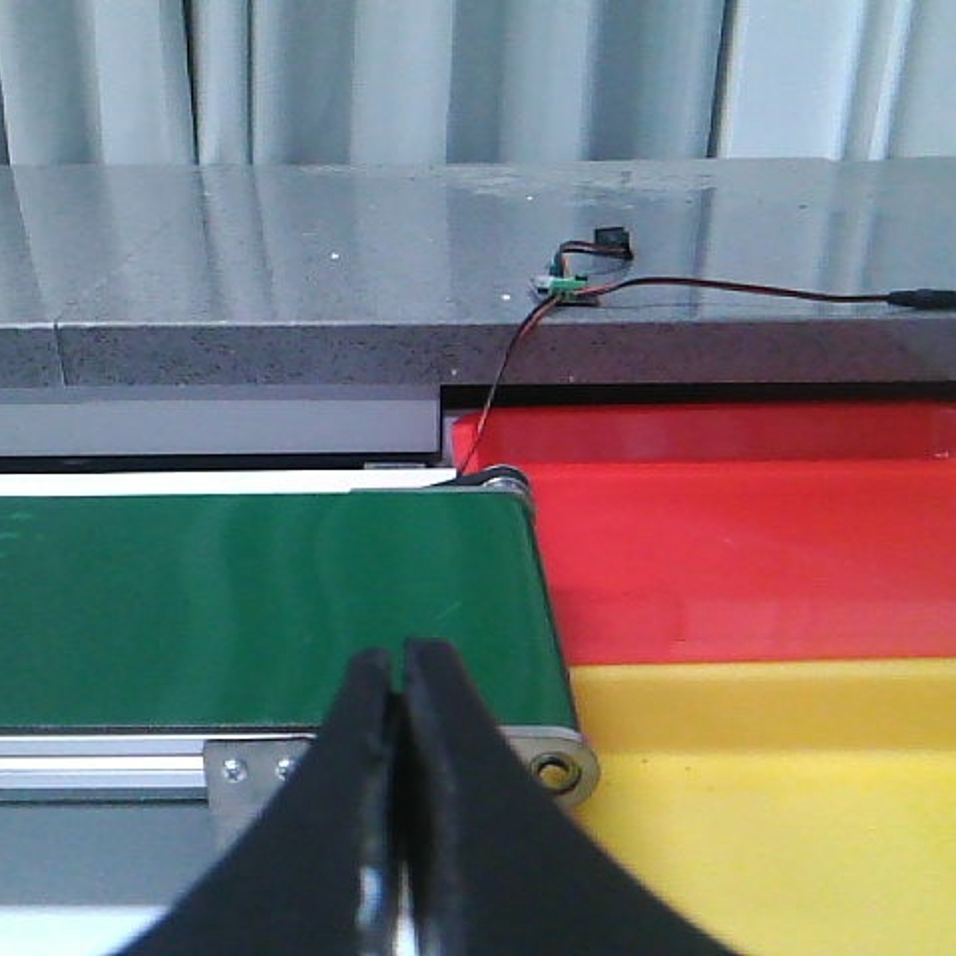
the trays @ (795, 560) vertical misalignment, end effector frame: 15.3 cm down.
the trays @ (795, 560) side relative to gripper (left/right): Right.
